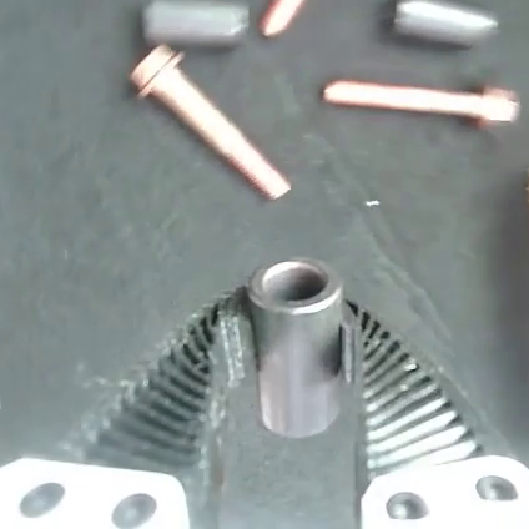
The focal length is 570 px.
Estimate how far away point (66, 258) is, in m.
0.233
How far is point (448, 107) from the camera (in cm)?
24.2
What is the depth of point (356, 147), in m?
0.242
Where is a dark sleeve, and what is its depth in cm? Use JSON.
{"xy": [295, 356], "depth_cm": 11.9}
